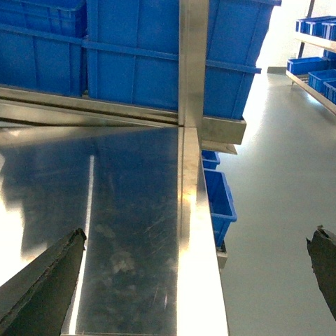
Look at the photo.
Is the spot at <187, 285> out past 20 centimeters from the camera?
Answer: yep
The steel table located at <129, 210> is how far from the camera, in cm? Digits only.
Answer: 45.4
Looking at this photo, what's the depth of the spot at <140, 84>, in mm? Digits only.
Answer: 791
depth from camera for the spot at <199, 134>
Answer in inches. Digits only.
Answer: 29.9
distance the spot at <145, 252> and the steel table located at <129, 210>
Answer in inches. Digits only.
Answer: 3.9
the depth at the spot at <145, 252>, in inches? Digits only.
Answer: 14.7
